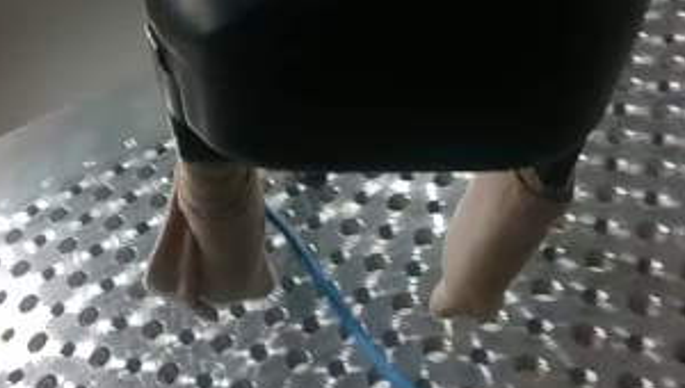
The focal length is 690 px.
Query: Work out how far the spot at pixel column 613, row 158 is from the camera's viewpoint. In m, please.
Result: 0.253 m.
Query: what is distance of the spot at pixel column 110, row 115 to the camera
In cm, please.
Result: 33.0 cm.
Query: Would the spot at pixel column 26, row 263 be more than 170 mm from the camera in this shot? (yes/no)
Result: Yes.
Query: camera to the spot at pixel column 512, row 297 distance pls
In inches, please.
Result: 8.8 in.
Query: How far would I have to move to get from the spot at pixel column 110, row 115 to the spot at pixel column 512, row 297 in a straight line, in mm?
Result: 209 mm.
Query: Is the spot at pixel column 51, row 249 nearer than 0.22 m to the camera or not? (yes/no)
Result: No.
